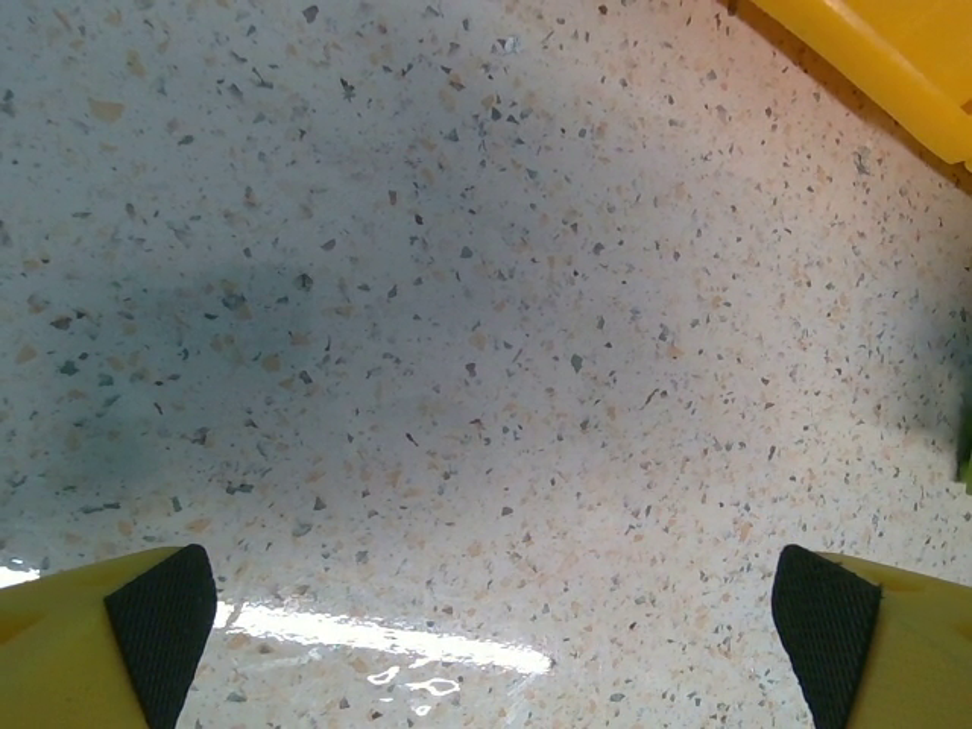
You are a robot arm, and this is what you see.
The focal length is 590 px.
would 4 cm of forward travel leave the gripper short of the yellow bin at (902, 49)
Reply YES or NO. YES
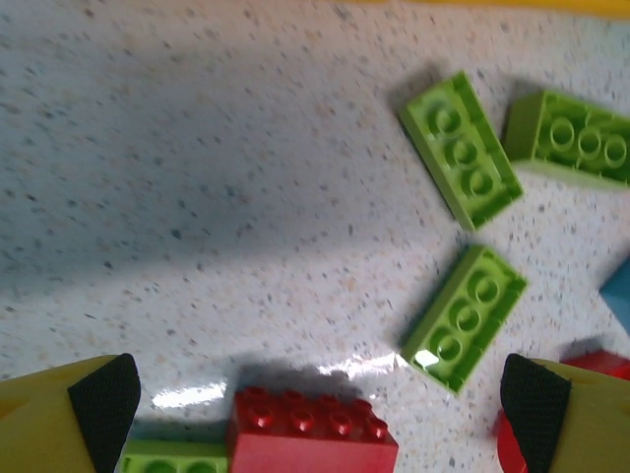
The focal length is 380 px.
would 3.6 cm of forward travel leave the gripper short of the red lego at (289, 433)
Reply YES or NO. NO
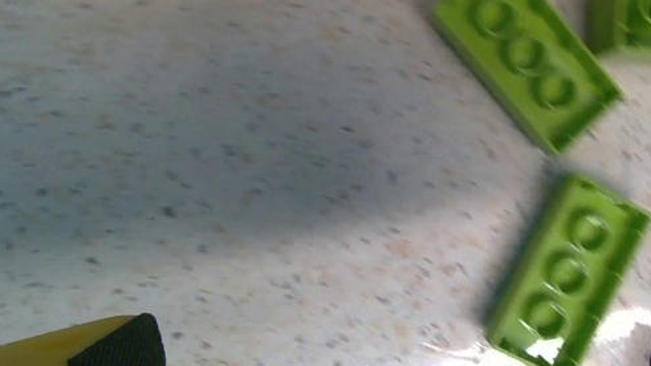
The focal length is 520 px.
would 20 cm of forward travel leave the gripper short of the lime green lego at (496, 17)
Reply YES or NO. NO
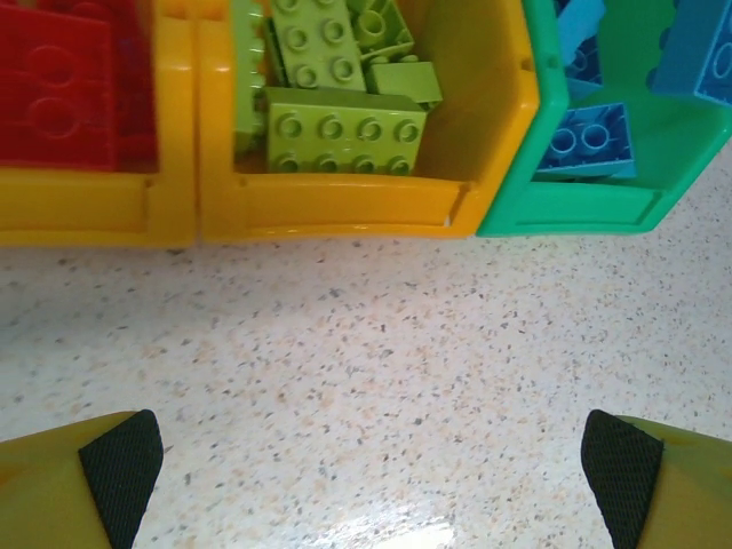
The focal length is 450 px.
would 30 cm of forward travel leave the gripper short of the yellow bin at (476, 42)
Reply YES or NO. NO
